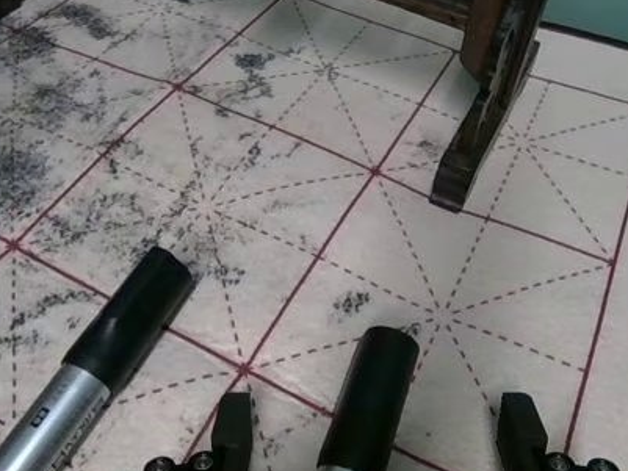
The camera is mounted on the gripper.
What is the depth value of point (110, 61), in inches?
11.6
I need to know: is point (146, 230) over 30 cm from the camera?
No
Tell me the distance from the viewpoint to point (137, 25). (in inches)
12.3
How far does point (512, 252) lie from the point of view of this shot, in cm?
22.8
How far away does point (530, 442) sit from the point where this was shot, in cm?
14.4
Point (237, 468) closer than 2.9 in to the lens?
No
